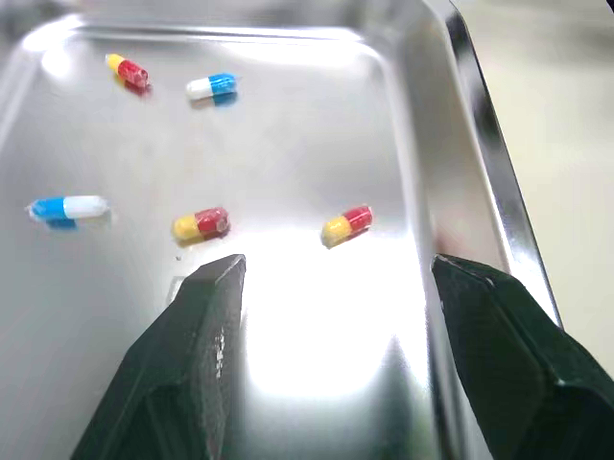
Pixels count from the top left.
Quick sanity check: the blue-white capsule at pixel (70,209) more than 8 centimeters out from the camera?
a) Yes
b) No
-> a)
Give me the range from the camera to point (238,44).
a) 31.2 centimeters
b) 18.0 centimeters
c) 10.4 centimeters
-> b)
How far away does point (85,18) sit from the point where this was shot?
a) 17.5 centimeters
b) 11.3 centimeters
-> a)
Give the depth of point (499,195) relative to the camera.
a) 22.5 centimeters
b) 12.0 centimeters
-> b)
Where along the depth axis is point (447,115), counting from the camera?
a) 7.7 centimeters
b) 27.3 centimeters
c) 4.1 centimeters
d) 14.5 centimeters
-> d)
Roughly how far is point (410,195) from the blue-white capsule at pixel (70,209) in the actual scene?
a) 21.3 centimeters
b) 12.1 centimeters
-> b)
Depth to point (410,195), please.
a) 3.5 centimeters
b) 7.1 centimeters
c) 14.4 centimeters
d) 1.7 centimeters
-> c)
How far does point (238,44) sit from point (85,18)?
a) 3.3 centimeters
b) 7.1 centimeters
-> b)
